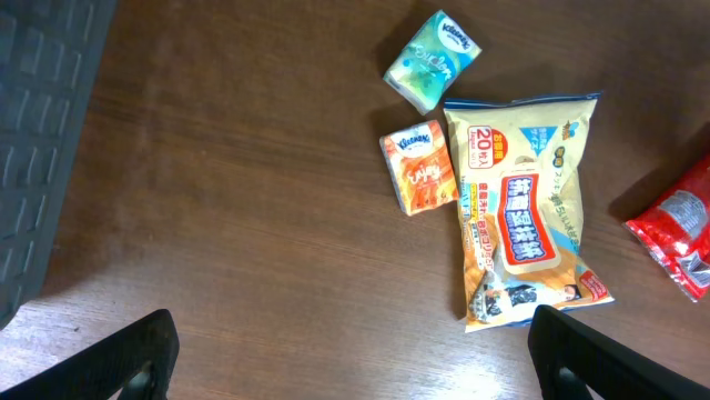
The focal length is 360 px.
### In the camera's view, shifting the gripper which way, left or right, would narrow the sideways gap to the packet at (518, 140)?
Right

### If the arm reached for the image centre instead of the packet at (518, 140), which way would it need to shift to reach the packet at (518, 140), left or right?
Right

